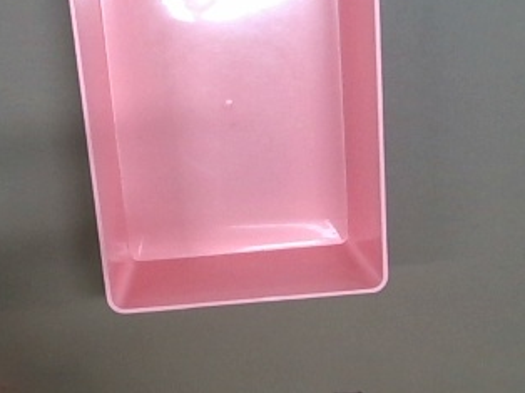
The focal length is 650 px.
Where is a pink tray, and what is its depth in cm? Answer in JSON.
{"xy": [228, 24], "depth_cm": 59.9}
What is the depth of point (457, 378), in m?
0.674
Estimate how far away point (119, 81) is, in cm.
61.4
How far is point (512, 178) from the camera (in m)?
0.626
